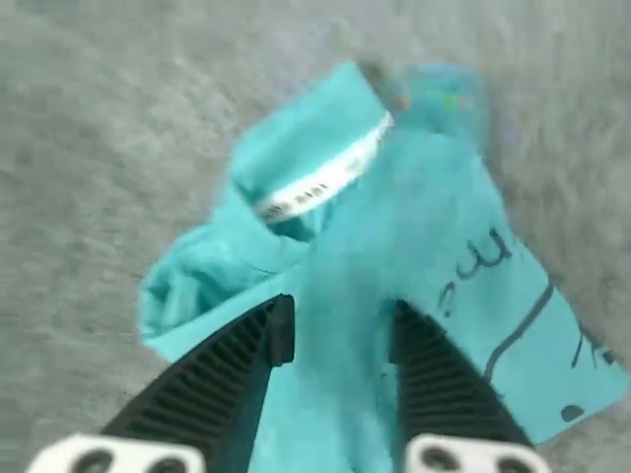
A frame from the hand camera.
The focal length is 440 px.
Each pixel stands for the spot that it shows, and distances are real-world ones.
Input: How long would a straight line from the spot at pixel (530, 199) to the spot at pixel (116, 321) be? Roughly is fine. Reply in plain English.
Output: Approximately 7 inches.
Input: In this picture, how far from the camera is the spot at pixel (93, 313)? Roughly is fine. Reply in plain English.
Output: Looks like 7 inches.
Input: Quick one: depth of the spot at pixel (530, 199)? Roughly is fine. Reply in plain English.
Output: Maybe 7 inches.
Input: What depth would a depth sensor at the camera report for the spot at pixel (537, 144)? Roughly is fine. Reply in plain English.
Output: It's about 6 inches away.
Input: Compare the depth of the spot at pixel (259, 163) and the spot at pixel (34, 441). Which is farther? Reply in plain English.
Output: The spot at pixel (34, 441) sits farther back.
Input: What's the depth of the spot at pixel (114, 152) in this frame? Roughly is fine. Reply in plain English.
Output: The depth is 6 inches.
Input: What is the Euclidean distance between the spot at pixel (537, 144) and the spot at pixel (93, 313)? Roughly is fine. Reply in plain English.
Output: Somewhere around 7 inches.
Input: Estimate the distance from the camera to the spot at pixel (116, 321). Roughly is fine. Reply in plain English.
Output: About 7 inches.
